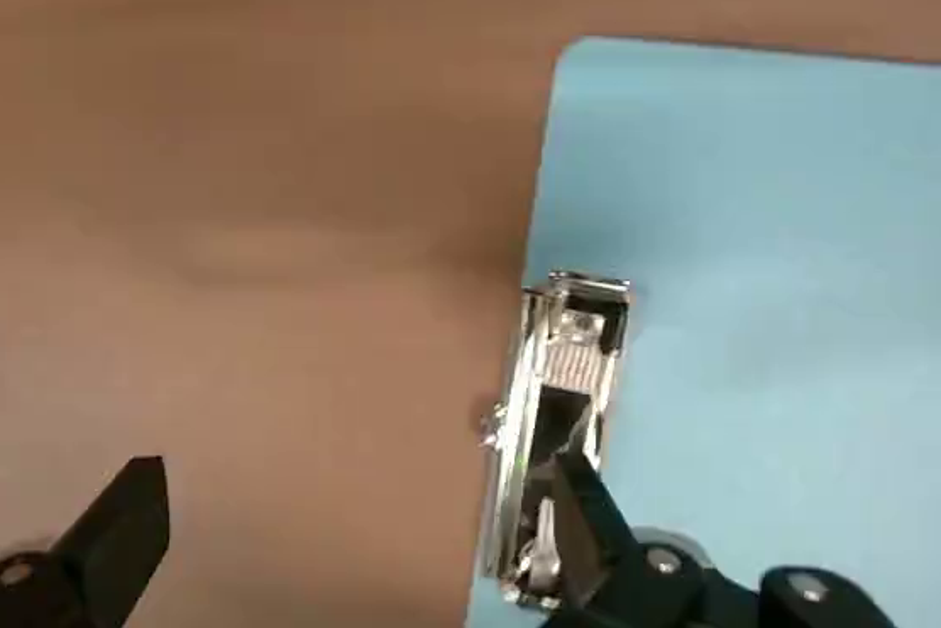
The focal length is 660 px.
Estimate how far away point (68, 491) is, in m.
0.255
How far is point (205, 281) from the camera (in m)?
0.224
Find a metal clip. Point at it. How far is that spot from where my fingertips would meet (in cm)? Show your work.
Where the fingertips would meet: pixel (365, 457), depth ~ 15.6 cm
Metal clip: pixel (566, 351), depth ~ 18.9 cm
Ahead = object depth - fingertip depth = 18.9 - 15.6 = 3.3 cm
Right of the fingertips ~ 5.6 cm
Down from the fingertips ~ -1.9 cm
Total distance = sqrt(ahead**2 + right**2 + down**2) = sqrt(3.3**2 + 5.6**2 + (-1.9)**2) = 6.8 cm
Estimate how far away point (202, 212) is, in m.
0.220
